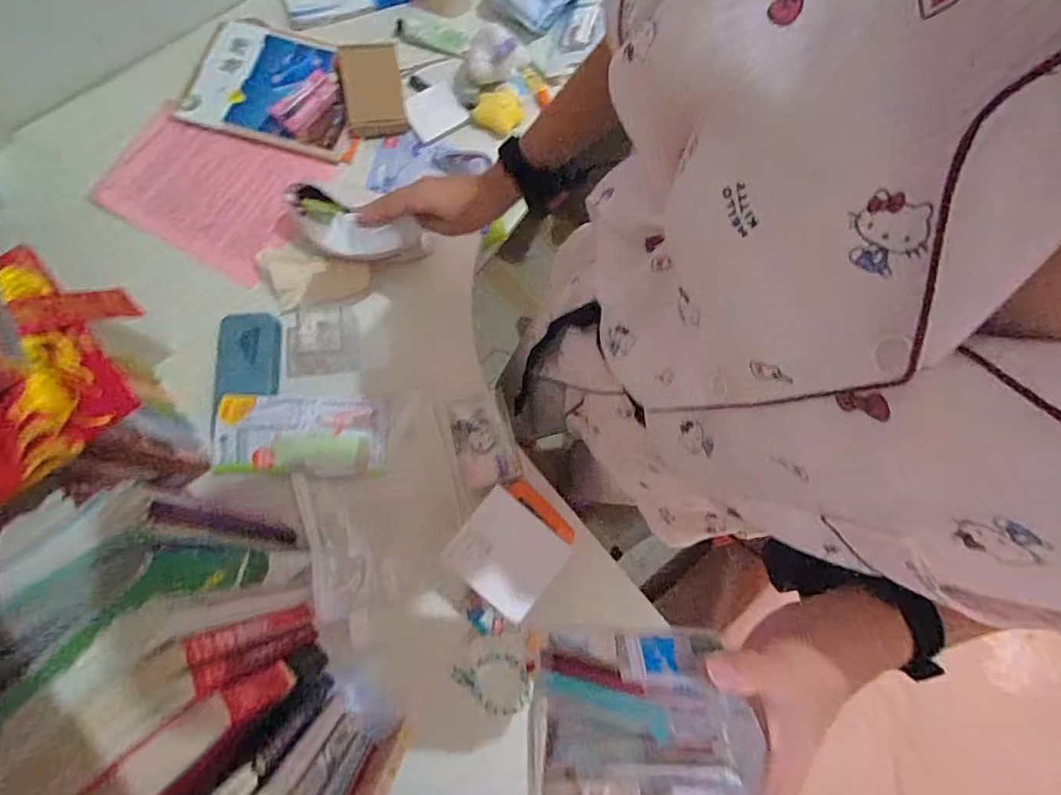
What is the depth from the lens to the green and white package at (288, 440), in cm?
65.2
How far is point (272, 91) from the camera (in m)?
0.764
